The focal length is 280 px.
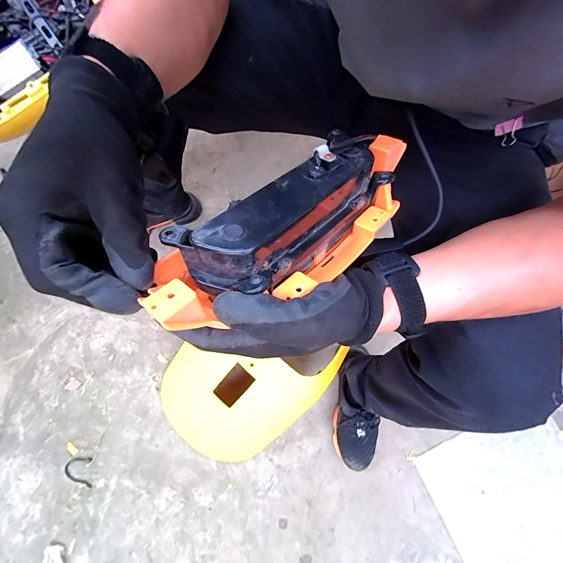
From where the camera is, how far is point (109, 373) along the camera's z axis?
0.700 meters

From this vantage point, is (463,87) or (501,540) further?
(501,540)

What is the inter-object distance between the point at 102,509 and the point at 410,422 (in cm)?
72.1

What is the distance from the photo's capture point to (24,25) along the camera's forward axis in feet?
1.986

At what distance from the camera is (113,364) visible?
0.704 m

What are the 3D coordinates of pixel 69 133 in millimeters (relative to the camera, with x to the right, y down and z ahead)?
(-125, -87, 166)

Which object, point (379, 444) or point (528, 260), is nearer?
point (528, 260)

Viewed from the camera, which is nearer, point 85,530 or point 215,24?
point 215,24

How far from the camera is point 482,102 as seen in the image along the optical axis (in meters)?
0.228

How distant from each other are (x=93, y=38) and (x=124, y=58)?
0.064 ft

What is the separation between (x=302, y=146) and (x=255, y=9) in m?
0.498

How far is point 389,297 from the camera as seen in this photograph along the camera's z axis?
21.9 centimetres

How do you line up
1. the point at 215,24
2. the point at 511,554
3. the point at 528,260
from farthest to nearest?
the point at 511,554 → the point at 215,24 → the point at 528,260

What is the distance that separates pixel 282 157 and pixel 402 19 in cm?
61.3

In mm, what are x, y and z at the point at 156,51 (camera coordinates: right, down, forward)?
(-101, -185, 227)

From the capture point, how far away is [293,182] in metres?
0.214

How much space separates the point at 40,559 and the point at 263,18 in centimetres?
109.8

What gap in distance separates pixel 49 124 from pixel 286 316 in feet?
0.593

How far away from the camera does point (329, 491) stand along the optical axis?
2.196 ft

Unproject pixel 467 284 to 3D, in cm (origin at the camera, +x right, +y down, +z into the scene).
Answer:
(14.2, 0.2, 21.6)

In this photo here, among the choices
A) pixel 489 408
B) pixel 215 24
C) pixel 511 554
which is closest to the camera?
pixel 489 408

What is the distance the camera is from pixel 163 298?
0.533 ft

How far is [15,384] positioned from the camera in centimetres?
68.9
